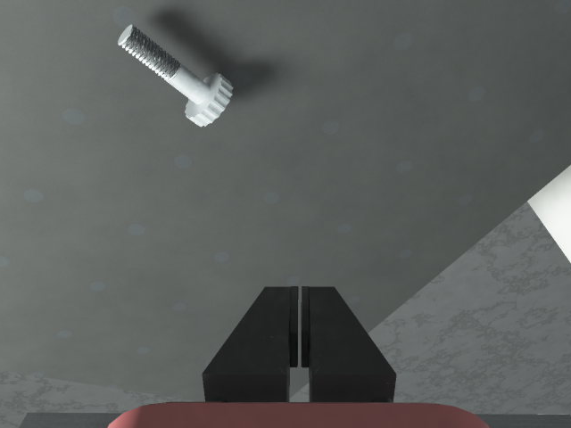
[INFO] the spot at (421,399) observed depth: 100.6in
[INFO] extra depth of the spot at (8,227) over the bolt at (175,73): 2.5in
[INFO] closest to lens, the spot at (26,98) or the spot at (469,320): the spot at (26,98)
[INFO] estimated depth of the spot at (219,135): 10.4in
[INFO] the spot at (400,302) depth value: 15.4in
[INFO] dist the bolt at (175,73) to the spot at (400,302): 9.8in
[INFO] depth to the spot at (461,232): 13.6in
